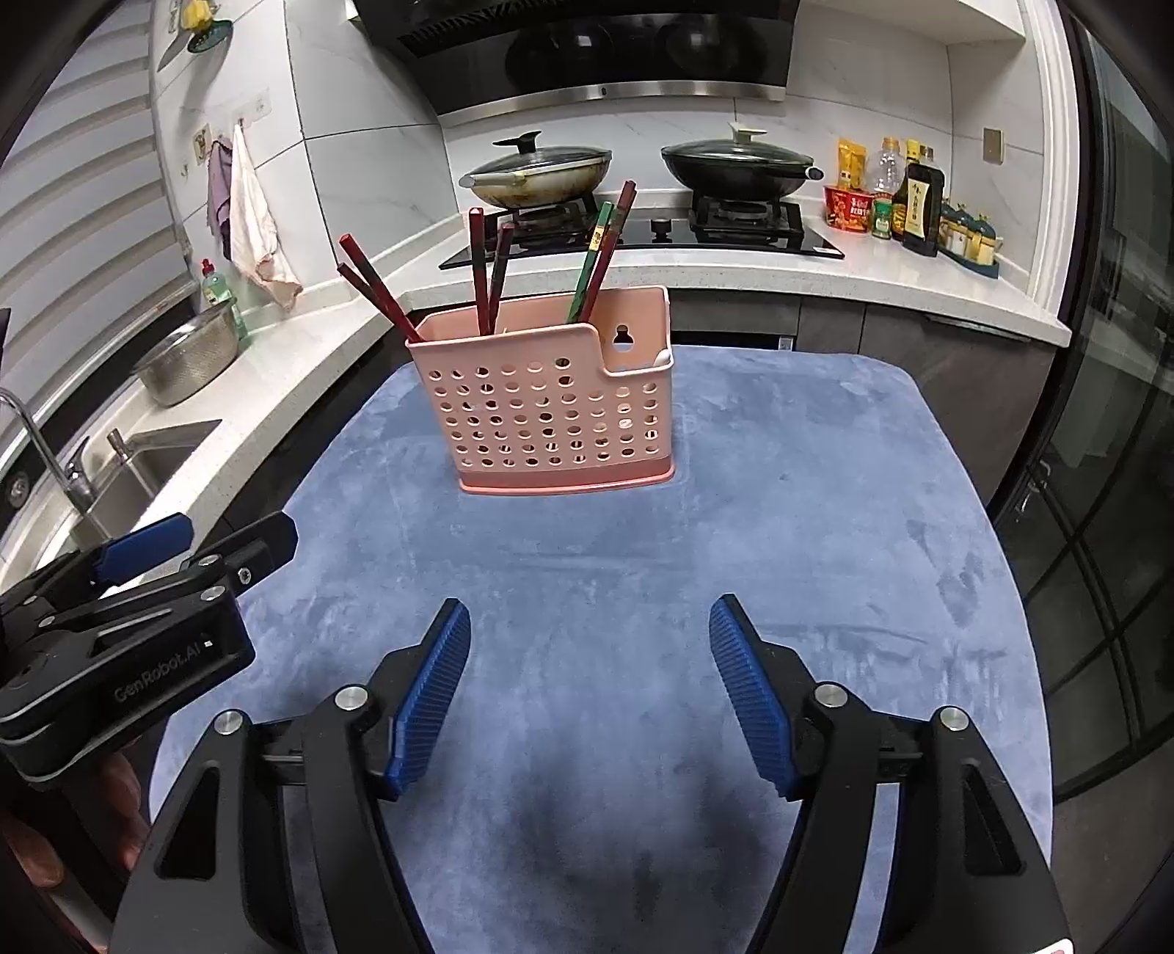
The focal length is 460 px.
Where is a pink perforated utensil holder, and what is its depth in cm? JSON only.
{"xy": [544, 405], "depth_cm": 31.8}
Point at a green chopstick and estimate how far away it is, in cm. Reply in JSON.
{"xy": [605, 210], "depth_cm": 27.6}
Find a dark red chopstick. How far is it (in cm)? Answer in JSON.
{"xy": [475, 213], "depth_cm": 19.5}
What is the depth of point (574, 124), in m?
0.897
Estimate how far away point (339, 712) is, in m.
0.065
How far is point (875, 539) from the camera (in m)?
0.300
